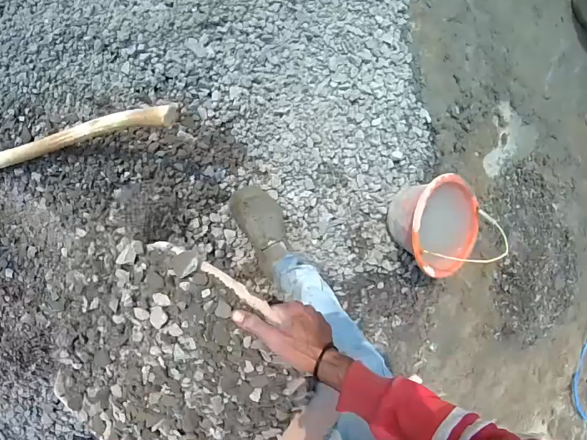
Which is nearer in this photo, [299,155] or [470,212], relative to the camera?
[299,155]

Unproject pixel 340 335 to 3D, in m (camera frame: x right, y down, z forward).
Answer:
(0.100, 0.226, 0.736)

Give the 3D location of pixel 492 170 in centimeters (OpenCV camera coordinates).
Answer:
(83.9, -20.6, 143.2)

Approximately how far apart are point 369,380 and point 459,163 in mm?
1171

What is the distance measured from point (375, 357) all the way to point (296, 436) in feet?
0.68

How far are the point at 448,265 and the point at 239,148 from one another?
27.62 inches

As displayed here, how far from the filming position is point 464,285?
149.1 cm

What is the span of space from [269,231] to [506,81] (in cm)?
121.2

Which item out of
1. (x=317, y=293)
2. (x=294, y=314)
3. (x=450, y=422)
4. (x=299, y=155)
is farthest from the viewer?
(x=299, y=155)

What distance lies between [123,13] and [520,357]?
214.5 cm

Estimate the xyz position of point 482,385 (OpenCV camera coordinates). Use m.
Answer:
(1.069, 0.860, 1.754)

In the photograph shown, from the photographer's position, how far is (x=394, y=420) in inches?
14.67

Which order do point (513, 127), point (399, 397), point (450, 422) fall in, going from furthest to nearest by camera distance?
point (513, 127) > point (399, 397) > point (450, 422)

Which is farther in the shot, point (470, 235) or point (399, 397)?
point (470, 235)

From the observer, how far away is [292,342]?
44.0 cm

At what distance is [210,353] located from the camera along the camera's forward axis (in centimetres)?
46.8

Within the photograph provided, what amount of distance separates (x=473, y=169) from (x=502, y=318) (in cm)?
65.9

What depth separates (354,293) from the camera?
1313 millimetres

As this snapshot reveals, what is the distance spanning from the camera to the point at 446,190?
1.02 m

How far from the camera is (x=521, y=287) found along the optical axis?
4.720 feet

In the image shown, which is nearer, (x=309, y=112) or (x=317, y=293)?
(x=317, y=293)

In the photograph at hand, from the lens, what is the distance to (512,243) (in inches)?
55.61

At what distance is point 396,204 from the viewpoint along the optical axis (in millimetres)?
1156
